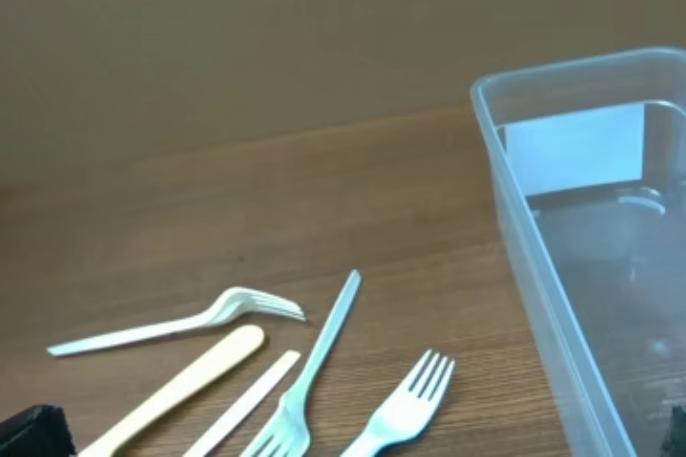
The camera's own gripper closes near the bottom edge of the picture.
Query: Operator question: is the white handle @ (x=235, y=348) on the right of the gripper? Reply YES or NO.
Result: NO
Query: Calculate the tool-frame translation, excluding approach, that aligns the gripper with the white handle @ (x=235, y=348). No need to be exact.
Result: left 3 inches; down 6 inches
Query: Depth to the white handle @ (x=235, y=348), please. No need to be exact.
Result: ~14 inches
